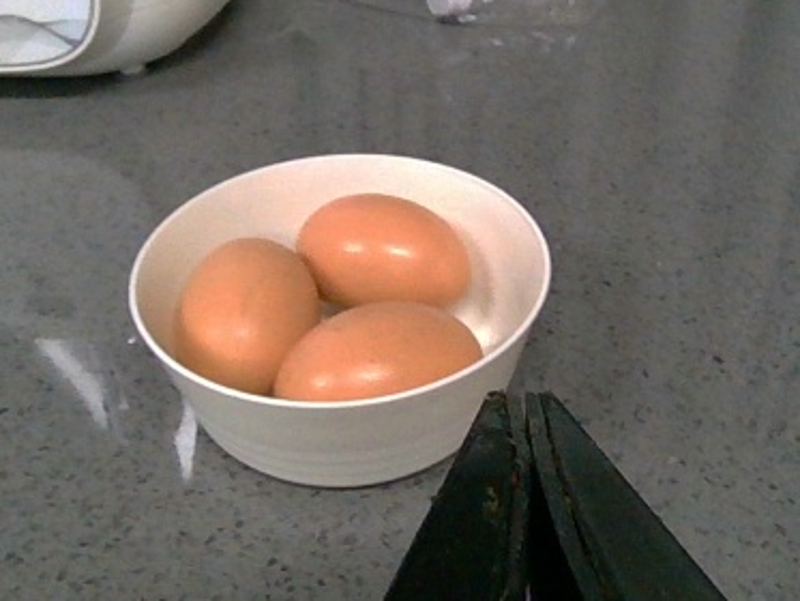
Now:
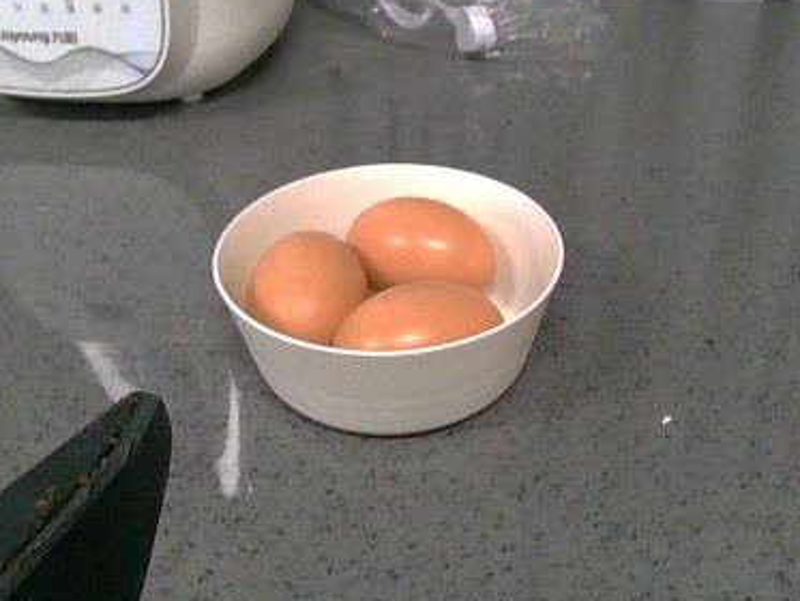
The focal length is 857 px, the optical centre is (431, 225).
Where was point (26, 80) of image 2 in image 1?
out of view
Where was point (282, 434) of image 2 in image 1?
[217, 486]
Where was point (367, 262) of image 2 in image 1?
[319, 274]
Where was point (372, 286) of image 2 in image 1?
[324, 303]
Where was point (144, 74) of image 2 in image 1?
[73, 45]
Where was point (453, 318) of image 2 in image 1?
[420, 354]
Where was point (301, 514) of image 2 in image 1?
[237, 592]
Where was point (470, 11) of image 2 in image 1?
out of view
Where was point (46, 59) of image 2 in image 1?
out of view
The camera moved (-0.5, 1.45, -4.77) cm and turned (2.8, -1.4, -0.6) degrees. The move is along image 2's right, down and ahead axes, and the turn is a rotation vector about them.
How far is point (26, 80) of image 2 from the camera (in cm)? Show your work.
Match in image 1: out of view, so can't triangulate
Depth by eye ≈ 48.0 cm
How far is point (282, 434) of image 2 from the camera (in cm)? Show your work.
Match in image 1: (217, 486)
Lens distortion: small
With the camera's turn undone = (217, 486) rotated by (-2.8, 1.4, 0.6) degrees = (233, 529)
Parallax in y = 529 − 434 = 95 px
Pixels from centre = 529 − 225 = 304 px
Depth = (focal length × move down − pixels from centre × move ahead) ÷ parallax = (857 × 1.45 − 304 × (-4.77)) ÷ 95 = (1242.65 − (-1450.08)) ÷ 95 = 2692.73 ÷ 95 = 28.3 cm
